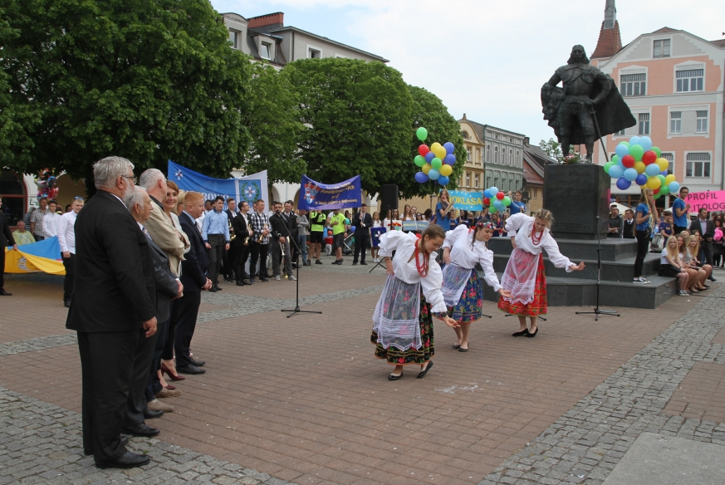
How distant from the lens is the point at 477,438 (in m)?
5.01

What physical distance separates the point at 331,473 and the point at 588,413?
2.57 meters

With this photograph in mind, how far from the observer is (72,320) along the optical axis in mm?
4403

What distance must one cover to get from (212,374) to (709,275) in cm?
1425

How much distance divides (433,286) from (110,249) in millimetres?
3501

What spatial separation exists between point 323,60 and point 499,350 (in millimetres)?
34975

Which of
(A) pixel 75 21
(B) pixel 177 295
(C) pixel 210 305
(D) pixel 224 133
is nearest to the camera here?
(B) pixel 177 295

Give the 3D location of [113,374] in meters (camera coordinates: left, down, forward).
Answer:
(1.69, 0.89, 4.41)

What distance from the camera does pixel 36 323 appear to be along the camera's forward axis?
32.7 feet

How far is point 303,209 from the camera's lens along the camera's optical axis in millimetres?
15795

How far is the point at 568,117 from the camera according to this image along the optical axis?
15.2 m

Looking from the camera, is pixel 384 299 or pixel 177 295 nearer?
pixel 177 295

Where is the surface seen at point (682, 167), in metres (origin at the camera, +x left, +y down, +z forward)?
(-23.74, -5.59, 48.20)

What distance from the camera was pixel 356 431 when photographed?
5168 millimetres

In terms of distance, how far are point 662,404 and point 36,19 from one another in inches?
695

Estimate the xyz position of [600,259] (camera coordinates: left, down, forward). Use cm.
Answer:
(-486, 34, 1327)

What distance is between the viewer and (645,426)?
17.6 ft

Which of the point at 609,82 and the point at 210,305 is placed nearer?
the point at 210,305

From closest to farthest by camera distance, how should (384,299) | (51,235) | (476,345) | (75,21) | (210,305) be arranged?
(384,299)
(476,345)
(210,305)
(51,235)
(75,21)

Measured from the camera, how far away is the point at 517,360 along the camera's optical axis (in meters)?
7.79

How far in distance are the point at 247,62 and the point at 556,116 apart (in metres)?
11.2

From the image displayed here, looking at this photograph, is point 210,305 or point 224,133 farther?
point 224,133

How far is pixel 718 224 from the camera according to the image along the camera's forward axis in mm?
23678
